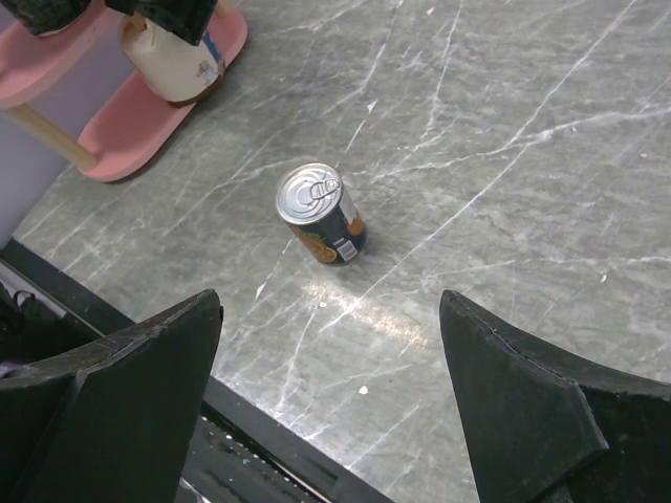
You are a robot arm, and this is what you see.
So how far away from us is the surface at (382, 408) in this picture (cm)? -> 41.2 cm
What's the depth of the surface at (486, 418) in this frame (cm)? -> 9.9 cm
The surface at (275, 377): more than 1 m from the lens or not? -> no
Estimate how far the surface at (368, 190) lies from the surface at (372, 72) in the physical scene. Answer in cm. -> 20.8 cm
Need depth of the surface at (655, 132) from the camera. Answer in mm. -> 449 mm
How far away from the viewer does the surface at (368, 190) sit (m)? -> 0.527 m
